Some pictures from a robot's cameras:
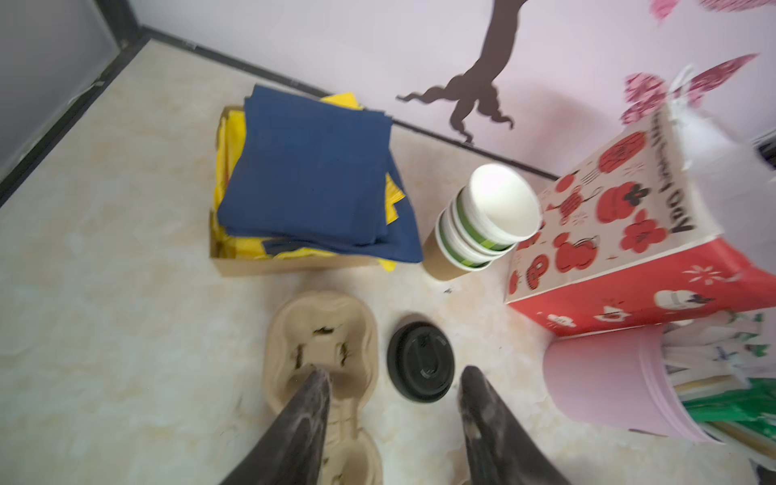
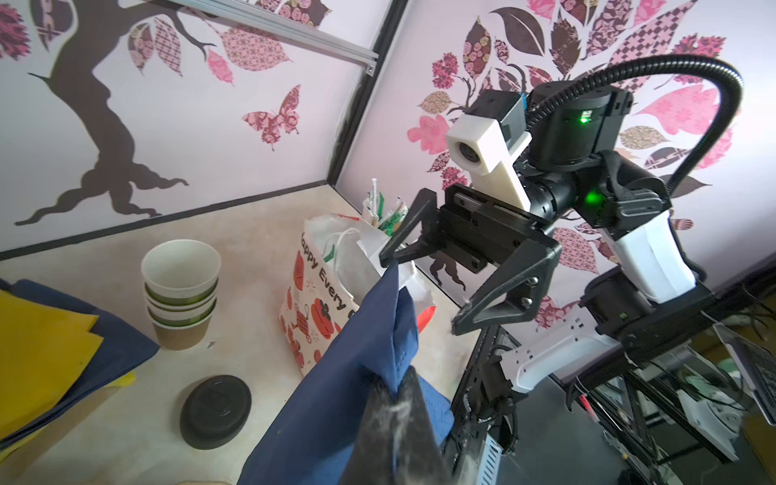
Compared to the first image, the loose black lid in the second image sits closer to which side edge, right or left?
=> left
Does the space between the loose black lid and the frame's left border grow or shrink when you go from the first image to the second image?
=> shrink
